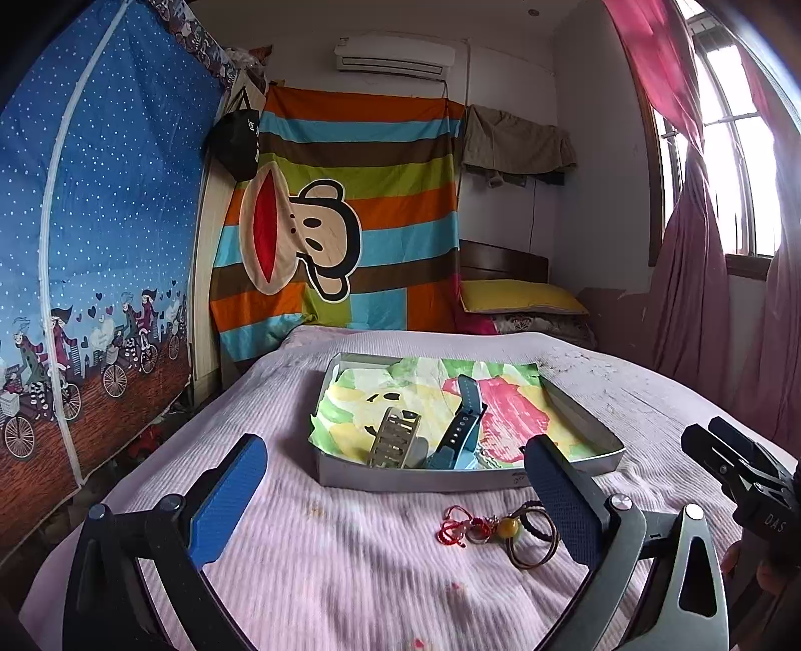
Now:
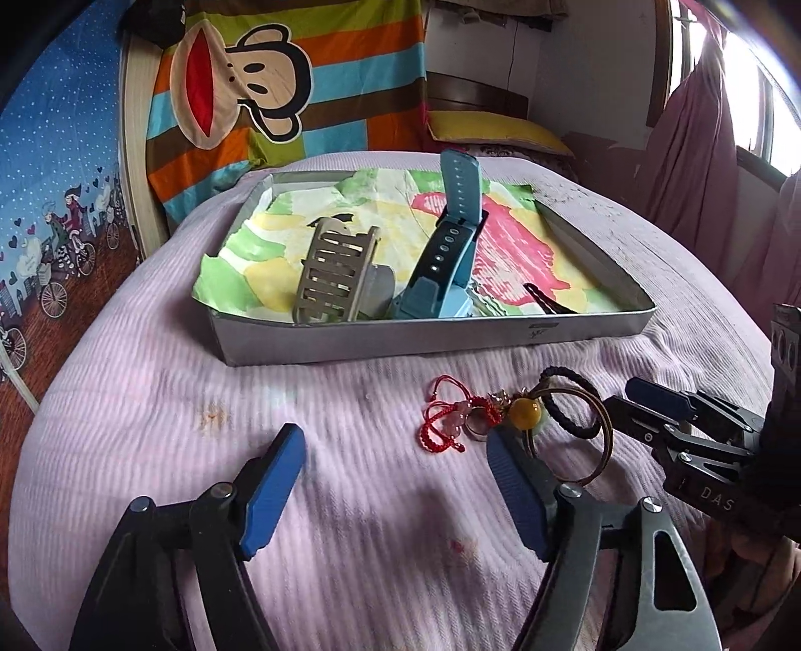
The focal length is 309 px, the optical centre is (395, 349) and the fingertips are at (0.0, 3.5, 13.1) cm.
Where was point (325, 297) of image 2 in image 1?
[388, 454]
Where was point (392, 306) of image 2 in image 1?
[426, 463]
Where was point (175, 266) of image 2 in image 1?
[276, 413]
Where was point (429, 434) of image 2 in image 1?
[443, 535]
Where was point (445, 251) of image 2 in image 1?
[459, 431]
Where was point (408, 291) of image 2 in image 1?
[436, 454]
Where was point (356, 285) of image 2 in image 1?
[407, 449]
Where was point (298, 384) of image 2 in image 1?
[365, 502]
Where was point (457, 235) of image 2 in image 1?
[467, 420]
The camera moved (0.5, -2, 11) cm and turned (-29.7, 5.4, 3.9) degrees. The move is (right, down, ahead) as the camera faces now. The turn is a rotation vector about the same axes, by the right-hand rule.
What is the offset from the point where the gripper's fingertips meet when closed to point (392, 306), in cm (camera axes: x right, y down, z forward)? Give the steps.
Match in image 1: (426, 463)
Lens distortion: too large to triangulate
Depth ≈ 18.0 cm
Right of the camera = (x − centre x) × depth / focal length = (392 − 395) × 18.0 / 309 = -0.2 cm
Down from the camera = (y − centre y) × depth / focal length = (306 − 349) × 18.0 / 309 = -2.5 cm
From the fingertips = (right, down, depth) − fingertips = (-0.2, -2.5, 18.0) − (0.0, 3.5, 13.1) = (-0.2, -6.0, 4.9) cm
Would closing now pinch that exact spot? no
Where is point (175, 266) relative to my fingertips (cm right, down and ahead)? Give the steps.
Match in image 1: (276, 413)
Lens distortion: too large to triangulate
Depth ≈ 17.7 cm
Right of the camera ≈ -16.1 cm
Down from the camera ≈ -6.1 cm
From the fingertips = (right, down, depth) − fingertips = (-16.1, -6.1, 17.7) − (0.0, 3.5, 13.1) = (-16.1, -9.6, 4.6) cm
Would closing now pinch that exact spot? no
